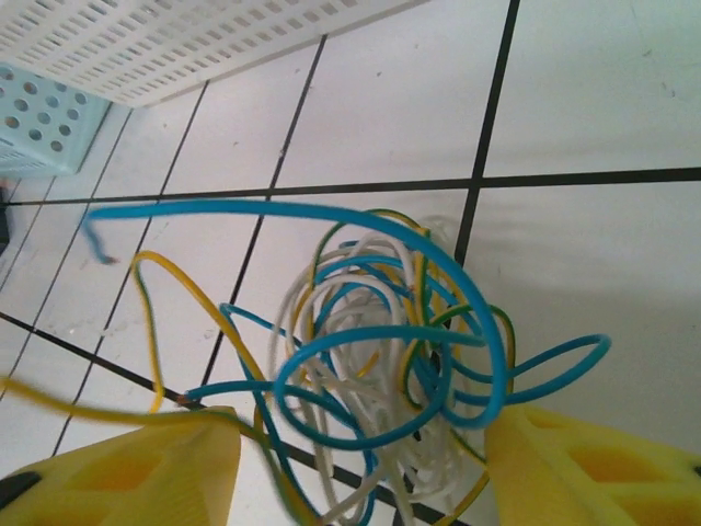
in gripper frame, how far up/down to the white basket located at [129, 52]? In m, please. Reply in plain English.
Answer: Go 0.073 meters up.
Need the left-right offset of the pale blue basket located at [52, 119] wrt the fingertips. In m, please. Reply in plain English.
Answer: Looks like 0.237 meters left.
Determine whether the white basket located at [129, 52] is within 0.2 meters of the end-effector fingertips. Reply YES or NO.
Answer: NO
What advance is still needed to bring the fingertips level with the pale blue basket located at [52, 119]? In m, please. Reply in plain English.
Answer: It's 0.283 meters.
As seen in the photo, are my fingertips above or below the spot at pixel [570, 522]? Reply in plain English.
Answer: In the photo, the fingertips are above the spot at pixel [570, 522].
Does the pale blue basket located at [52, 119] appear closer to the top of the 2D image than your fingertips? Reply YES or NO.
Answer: YES.
